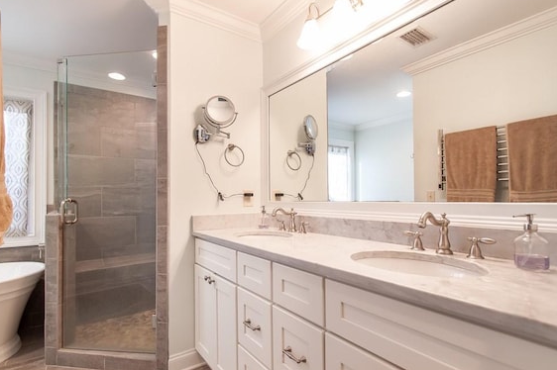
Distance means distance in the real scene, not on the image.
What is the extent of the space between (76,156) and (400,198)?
2248mm

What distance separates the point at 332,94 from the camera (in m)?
1.70

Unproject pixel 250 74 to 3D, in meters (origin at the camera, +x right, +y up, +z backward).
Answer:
(-0.22, 0.84, -2.12)

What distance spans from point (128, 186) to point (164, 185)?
0.61 metres

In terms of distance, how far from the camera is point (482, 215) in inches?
40.7

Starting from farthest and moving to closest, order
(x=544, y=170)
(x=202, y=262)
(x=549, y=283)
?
(x=202, y=262), (x=544, y=170), (x=549, y=283)

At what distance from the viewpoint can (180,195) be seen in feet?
5.74

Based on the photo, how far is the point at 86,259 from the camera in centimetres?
199

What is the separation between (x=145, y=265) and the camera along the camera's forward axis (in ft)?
6.55

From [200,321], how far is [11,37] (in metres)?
2.64

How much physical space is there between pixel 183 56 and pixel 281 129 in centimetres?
81

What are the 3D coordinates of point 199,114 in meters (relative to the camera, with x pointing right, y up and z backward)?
(-0.53, 0.47, -1.85)

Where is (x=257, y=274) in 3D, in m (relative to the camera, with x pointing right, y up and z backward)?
(-0.09, -0.39, -1.17)

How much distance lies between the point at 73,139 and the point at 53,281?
1023 millimetres

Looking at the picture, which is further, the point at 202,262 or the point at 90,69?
the point at 90,69

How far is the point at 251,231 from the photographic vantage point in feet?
5.89

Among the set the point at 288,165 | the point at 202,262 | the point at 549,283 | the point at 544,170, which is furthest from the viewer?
the point at 288,165

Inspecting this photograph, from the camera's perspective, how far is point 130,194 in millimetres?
2119

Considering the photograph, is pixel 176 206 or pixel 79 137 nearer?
pixel 176 206

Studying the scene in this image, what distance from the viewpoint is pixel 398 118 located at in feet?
4.38

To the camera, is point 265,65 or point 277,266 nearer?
point 277,266

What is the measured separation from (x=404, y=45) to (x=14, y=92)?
3176 millimetres

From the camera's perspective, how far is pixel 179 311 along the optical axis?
170 centimetres
